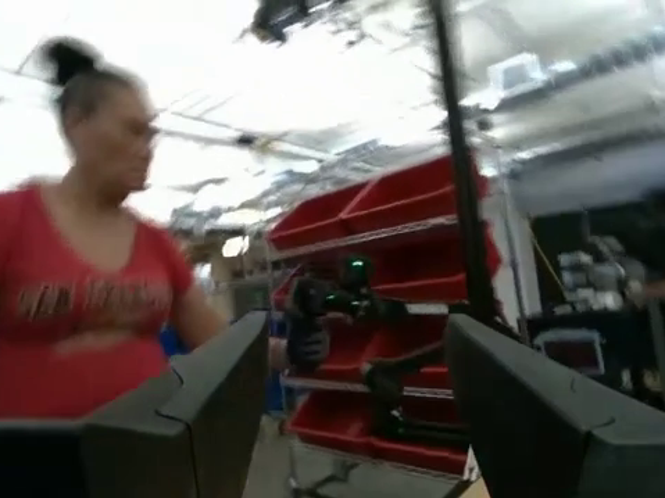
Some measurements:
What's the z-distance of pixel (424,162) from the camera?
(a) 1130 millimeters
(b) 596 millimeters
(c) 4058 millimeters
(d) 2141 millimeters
d
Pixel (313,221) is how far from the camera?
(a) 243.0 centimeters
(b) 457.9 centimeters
a
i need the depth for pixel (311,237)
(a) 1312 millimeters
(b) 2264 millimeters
b
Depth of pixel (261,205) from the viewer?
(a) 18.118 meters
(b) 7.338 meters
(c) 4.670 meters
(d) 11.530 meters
c
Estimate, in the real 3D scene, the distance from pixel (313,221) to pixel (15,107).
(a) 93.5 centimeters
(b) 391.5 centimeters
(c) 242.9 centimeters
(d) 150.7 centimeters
c
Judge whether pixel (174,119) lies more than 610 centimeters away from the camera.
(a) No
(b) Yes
a
